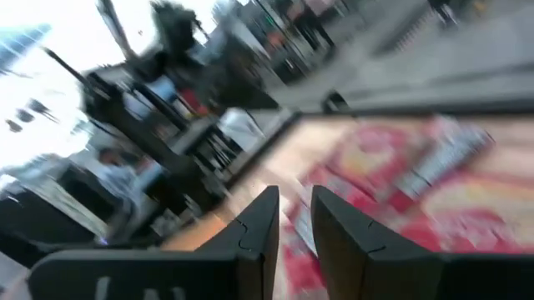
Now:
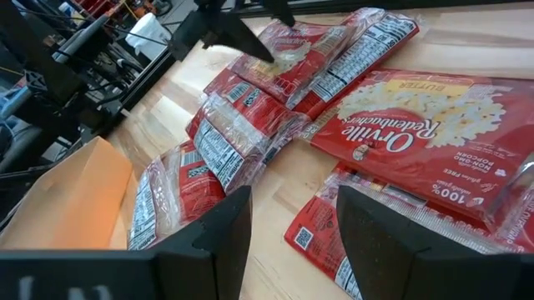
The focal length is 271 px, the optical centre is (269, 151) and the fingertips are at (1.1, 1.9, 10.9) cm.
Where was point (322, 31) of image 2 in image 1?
[403, 139]
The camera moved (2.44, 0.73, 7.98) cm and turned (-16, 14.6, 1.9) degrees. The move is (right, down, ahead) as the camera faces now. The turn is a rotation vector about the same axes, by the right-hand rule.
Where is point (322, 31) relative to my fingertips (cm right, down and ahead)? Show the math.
In image 1: (403, 139)
Lens distortion: small
With the camera's turn undone = (403, 139) rotated by (16, -14.6, -1.9) degrees = (328, 61)
Parallax in y = 61 - 31 = 30 px
Pixels from centre = 61 - 151 = -90 px
Depth = (focal length * move down - pixels from centre * move ahead) / parallax = (271 * 0.73 - (-90) * 7.98) / 30 = (197.83 - (-718.2)) / 30 = 916.03 / 30 = 30.5 cm
Right of the camera ≈ 6.0 cm
Down from the camera ≈ -13.7 cm
From the fingertips = (right, down, depth) - fingertips = (6.0, -13.7, 30.5) - (1.1, 1.9, 10.9) = (4.9, -15.6, 19.6) cm
Between the fingers? no
